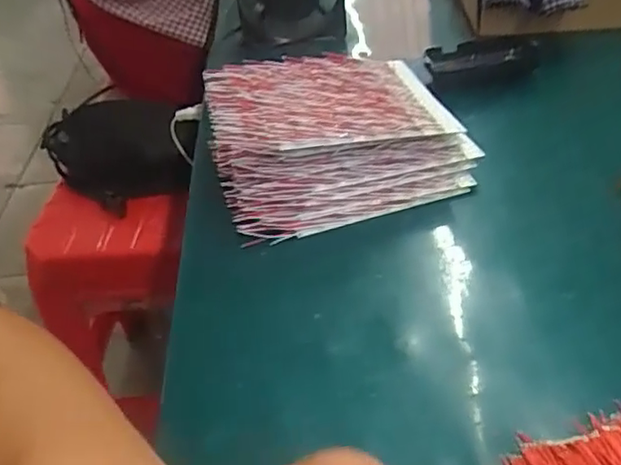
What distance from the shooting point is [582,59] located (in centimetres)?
58.1

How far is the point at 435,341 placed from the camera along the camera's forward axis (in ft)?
1.159

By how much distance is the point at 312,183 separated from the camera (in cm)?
44.6

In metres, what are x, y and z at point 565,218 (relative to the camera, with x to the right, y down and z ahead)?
(0.192, -0.011, 0.445)

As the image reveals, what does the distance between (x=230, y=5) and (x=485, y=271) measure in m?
0.537

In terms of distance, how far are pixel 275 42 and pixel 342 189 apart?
308 millimetres

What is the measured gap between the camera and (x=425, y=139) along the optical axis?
45.0 cm

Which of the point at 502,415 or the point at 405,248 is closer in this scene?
the point at 502,415

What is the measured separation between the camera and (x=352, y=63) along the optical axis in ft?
1.650

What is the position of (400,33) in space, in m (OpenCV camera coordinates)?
(0.163, -0.359, 1.073)

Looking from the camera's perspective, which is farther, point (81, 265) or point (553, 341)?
point (81, 265)

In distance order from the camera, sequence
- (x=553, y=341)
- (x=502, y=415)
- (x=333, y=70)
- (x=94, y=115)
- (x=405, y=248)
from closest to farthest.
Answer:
(x=502, y=415) < (x=553, y=341) < (x=405, y=248) < (x=333, y=70) < (x=94, y=115)

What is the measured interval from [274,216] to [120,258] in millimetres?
424

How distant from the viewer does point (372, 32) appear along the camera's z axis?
1.054m

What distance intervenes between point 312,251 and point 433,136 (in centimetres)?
12.7

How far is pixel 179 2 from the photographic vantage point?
1015 mm

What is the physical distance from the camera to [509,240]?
41.7 cm

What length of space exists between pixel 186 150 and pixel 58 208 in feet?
0.748

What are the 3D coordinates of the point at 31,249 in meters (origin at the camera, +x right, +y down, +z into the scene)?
(-0.366, 0.023, 0.796)

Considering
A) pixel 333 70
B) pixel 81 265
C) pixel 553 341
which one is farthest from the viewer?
pixel 81 265

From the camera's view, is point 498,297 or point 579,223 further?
point 579,223

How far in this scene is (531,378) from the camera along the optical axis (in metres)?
0.336

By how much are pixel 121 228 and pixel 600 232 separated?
2.040 feet
